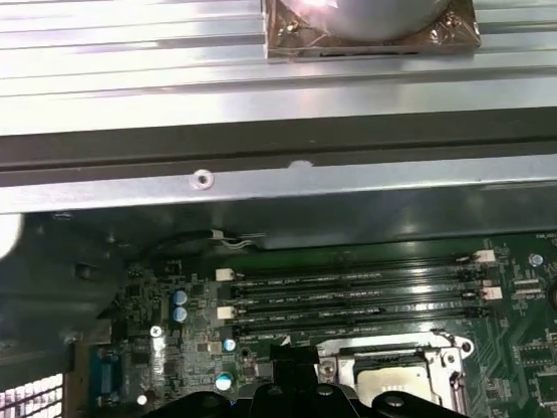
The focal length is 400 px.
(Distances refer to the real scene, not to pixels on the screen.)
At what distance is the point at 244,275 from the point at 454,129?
161 mm

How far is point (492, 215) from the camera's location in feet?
0.65

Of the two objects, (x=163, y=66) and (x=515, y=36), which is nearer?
(x=163, y=66)

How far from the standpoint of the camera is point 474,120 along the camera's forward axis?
0.10m

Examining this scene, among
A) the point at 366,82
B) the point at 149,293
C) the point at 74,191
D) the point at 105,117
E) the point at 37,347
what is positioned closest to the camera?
the point at 74,191

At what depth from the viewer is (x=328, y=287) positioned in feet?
0.78

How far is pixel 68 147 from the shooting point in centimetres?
9.3

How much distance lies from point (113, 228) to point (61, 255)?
0.106ft

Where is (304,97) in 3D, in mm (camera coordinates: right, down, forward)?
(19, -79, 285)

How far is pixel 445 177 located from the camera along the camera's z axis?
96mm

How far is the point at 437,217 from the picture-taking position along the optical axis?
0.630ft

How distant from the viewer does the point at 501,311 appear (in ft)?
0.78

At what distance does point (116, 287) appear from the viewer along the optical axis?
0.614 ft

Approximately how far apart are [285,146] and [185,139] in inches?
0.94

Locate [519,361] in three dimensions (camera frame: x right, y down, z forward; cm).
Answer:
(14.0, 8.9, 23.1)

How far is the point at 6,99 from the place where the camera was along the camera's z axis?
0.884 feet

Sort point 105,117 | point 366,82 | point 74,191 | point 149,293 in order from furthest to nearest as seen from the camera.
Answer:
point 366,82 > point 105,117 > point 149,293 > point 74,191

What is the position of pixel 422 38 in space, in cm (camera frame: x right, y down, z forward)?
(10.6, -12.6, 29.4)

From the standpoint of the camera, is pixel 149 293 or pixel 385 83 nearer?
pixel 149 293

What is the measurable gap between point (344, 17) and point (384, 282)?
18.8 cm

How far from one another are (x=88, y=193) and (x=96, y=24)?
256 millimetres

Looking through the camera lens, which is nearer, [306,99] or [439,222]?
[439,222]
